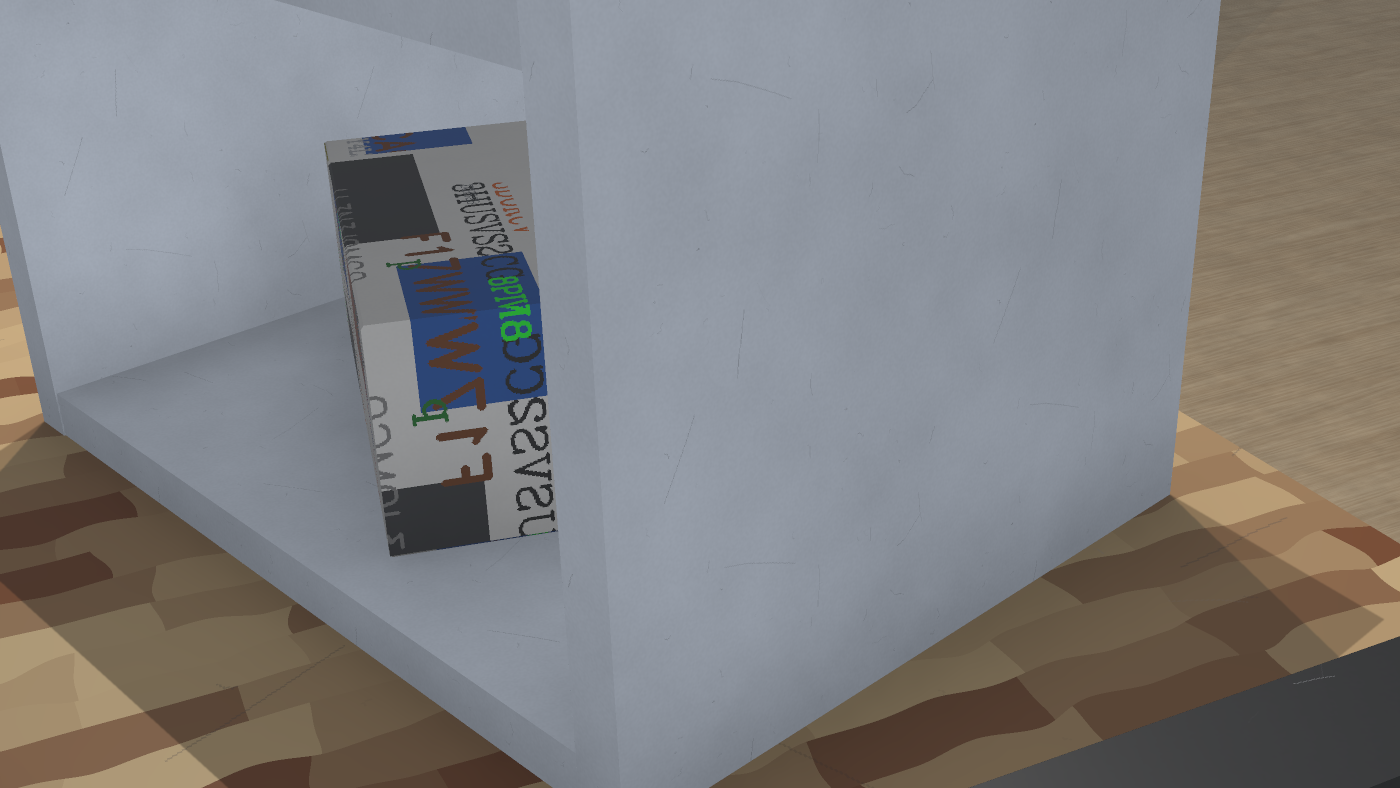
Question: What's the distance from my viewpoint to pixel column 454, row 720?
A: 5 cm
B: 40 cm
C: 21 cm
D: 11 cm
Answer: B

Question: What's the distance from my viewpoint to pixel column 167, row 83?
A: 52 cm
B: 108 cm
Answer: A

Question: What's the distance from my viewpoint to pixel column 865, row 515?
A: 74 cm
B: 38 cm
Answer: B

